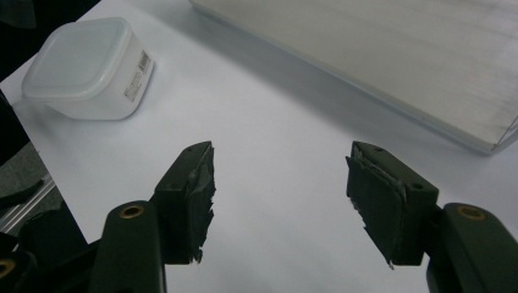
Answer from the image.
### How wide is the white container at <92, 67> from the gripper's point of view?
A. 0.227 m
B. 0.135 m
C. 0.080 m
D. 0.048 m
B.

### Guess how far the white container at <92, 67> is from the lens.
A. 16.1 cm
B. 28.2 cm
B.

